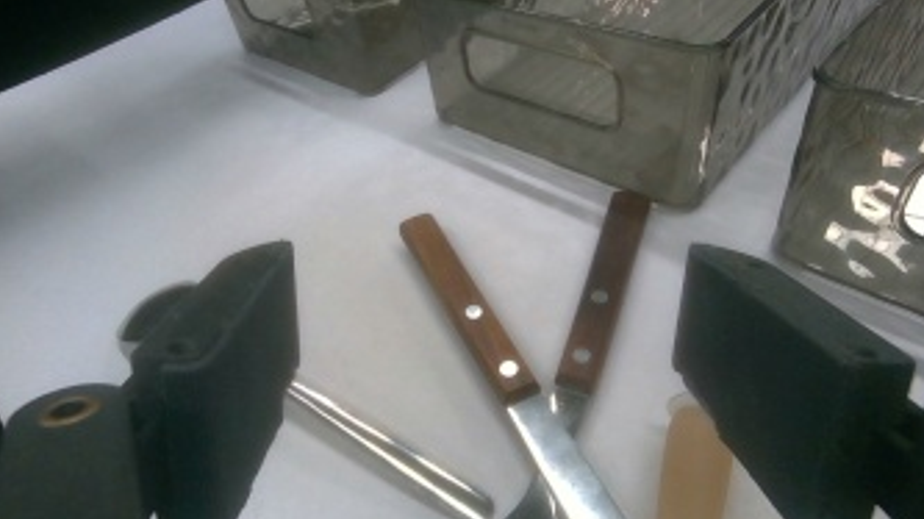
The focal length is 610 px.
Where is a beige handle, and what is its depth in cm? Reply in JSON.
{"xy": [695, 464], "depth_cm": 16.5}
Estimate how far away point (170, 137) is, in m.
0.38
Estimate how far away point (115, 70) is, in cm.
46.2
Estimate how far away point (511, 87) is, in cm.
29.2
